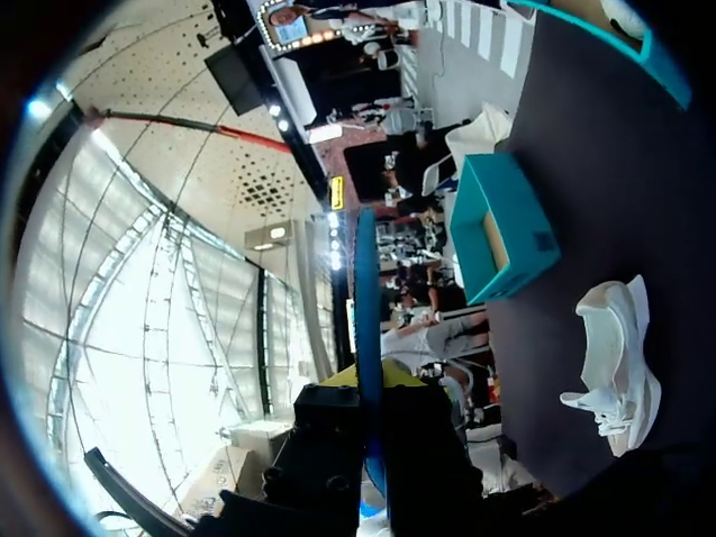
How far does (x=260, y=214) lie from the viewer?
616.4 cm

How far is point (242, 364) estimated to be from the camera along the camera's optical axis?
4.942 meters

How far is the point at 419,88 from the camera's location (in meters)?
3.553

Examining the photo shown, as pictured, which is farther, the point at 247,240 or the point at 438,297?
the point at 247,240

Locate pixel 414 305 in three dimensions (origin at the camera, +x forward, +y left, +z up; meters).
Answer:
(3.197, -0.778, -0.507)

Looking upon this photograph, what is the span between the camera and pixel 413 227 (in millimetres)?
4935

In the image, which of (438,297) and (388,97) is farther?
(388,97)

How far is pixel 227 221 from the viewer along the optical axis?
6.014m

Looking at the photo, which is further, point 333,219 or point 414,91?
point 333,219

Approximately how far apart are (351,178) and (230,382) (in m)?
5.950

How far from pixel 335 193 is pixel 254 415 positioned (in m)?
6.132

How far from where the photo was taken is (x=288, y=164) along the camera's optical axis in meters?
5.520

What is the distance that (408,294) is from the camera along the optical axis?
10.500 feet

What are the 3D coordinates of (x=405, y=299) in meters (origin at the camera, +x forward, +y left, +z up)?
(3.245, -0.658, -0.432)

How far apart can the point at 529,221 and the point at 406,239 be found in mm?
4568

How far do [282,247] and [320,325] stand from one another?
8.329ft

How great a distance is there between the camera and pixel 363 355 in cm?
8.3
